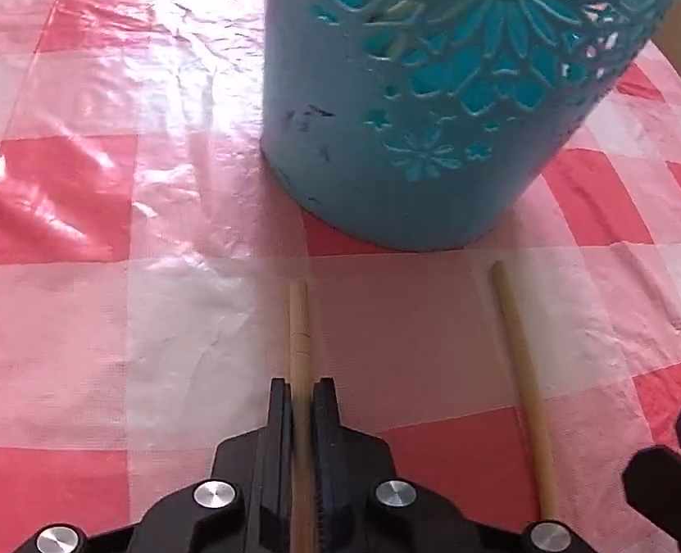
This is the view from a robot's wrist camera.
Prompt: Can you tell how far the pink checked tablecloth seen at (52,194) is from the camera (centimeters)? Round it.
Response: The depth is 14 centimeters.

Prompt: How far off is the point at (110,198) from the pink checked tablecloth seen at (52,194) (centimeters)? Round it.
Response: Best guess: 2 centimeters.

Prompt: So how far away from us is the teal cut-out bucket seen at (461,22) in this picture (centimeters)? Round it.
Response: Somewhere near 9 centimeters.

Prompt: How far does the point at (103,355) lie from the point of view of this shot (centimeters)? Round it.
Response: 12 centimeters.

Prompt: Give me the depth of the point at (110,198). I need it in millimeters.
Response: 149 millimeters.

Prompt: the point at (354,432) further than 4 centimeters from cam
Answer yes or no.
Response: Yes

